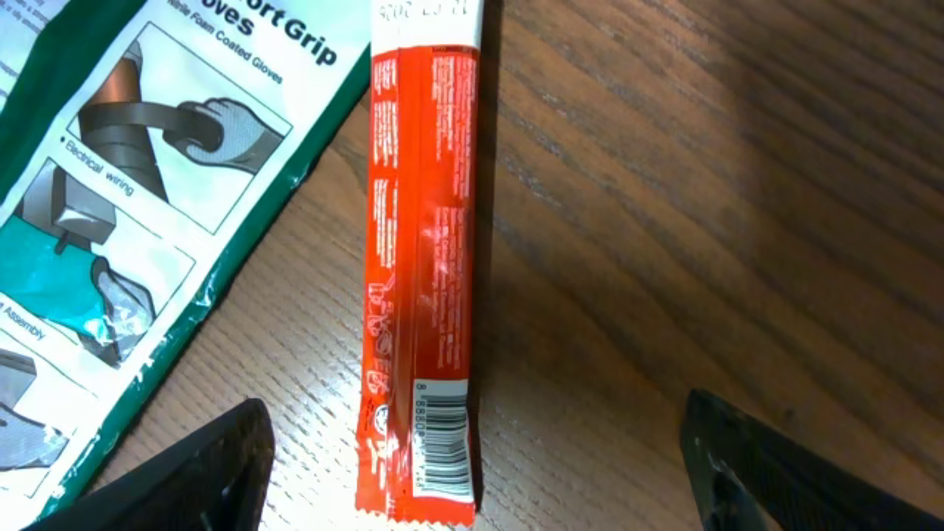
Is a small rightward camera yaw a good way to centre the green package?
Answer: no
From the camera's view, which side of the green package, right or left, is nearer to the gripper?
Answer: right
